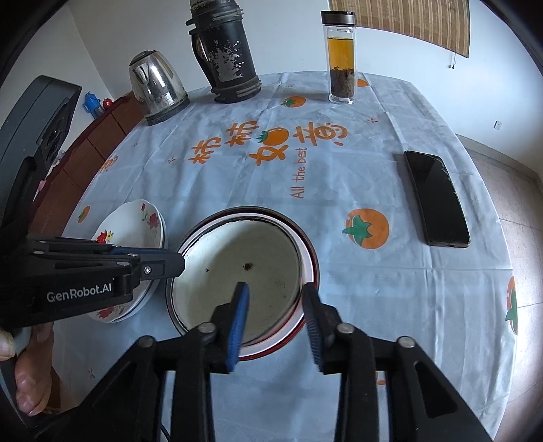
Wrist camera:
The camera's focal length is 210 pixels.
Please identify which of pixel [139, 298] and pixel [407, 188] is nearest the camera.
pixel [139, 298]
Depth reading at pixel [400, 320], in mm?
approximately 163 millimeters
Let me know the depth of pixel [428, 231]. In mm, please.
approximately 196 millimeters
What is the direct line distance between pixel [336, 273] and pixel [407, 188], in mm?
approximately 158 millimeters
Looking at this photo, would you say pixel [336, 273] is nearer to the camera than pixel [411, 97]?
yep
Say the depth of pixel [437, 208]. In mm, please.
approximately 205 millimeters
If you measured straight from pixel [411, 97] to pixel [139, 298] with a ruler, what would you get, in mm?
approximately 685 millimeters
